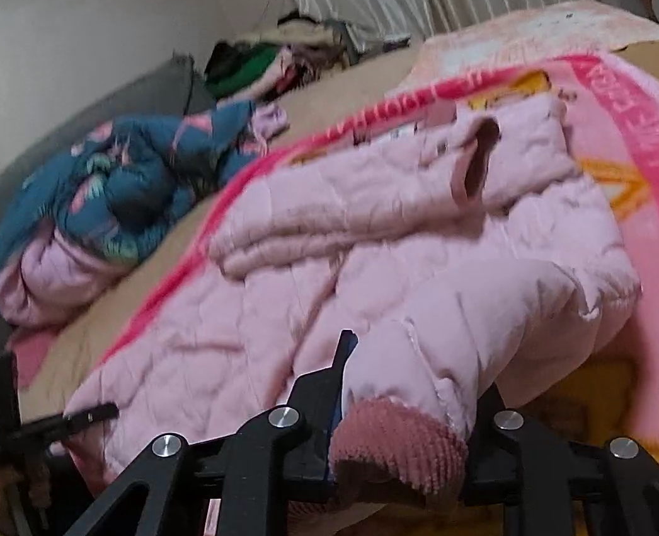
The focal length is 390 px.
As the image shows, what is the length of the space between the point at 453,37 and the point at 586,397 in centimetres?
159.7

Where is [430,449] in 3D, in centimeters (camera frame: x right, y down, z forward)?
(1.8, 3.5, 6.7)

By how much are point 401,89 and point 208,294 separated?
2.511 feet

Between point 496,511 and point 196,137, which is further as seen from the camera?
point 196,137

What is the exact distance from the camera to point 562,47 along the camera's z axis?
0.688m

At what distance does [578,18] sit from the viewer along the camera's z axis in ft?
2.801

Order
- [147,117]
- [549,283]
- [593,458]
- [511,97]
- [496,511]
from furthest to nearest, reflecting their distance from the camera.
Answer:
1. [147,117]
2. [511,97]
3. [496,511]
4. [549,283]
5. [593,458]

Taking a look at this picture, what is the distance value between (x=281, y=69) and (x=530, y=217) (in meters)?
2.183

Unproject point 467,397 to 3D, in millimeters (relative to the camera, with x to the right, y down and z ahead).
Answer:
(29, 29, 78)

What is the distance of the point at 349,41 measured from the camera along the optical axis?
2521 millimetres

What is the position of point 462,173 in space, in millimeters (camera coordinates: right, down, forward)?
(119, -86, 328)

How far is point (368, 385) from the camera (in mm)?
82

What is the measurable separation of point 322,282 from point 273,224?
0.373 feet

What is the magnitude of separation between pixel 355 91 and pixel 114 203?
2.952ft

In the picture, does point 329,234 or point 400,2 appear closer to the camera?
point 329,234

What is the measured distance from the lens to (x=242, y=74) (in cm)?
216.5

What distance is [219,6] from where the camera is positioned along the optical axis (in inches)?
105.31

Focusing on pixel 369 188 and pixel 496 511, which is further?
pixel 369 188

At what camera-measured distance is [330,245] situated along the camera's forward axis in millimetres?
434

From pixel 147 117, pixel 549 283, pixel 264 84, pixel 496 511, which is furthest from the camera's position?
pixel 264 84

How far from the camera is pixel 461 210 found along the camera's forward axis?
354 millimetres

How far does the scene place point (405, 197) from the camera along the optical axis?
1.208 feet

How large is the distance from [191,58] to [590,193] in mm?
2556
